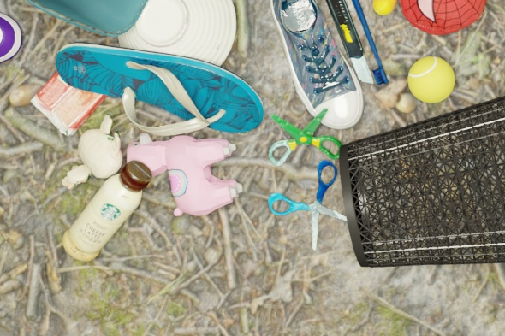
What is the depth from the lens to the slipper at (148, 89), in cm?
107.3
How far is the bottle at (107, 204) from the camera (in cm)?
108.1
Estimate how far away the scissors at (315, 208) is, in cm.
111.8
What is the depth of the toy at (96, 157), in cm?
110.7
